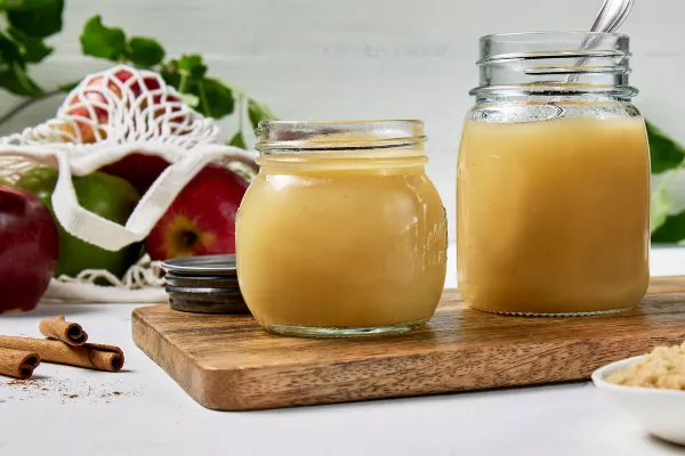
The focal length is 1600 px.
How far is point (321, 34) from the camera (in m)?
1.132
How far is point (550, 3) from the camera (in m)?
1.168
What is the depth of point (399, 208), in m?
0.636
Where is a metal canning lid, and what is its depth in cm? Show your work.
Pixel: (201, 266)
Edge pixels: (162, 266), (235, 265)
Apparent span = √((235 − 162)² + (266 − 265)²) = 73 px
Physical span ≈ 3.3 cm
Depth = focal length × physical span / apparent span = 1600 × 3.3 / 73 = 72.3 cm
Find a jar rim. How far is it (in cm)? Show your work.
Pixel: (337, 136)
Edge pixels: (257, 138), (421, 131)
Apparent span = √((421 − 257)² + (138 − 131)²) = 164 px
Physical span ≈ 6.7 cm
Depth = focal length × physical span / apparent span = 1600 × 6.7 / 164 = 65.4 cm
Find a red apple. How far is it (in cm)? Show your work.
Pixel: (200, 217)
Edge pixels: (159, 259), (239, 176)
Apparent span = √((239 − 159)² + (259 − 176)²) = 115 px
Physical span ≈ 6.3 cm
Depth = focal length × physical span / apparent span = 1600 × 6.3 / 115 = 87.7 cm
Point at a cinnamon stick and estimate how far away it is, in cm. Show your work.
Pixel: (63, 331)
Edge pixels: (39, 324), (87, 339)
Apparent span = √((87 − 39)² + (339 − 324)²) = 50 px
Physical span ≈ 2.1 cm
Depth = focal length × physical span / apparent span = 1600 × 2.1 / 50 = 67.2 cm
